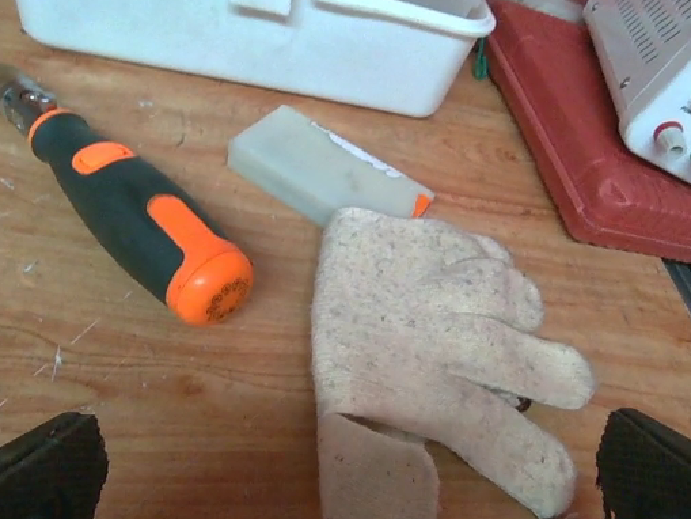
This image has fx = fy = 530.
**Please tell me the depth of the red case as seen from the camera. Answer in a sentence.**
Judging by eye, the red case is 11.6 inches from the camera.

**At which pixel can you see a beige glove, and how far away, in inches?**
(x=440, y=340), 8.3 inches

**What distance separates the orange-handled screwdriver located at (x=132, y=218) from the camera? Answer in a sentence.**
Looking through the camera, the orange-handled screwdriver located at (x=132, y=218) is about 7.5 inches away.

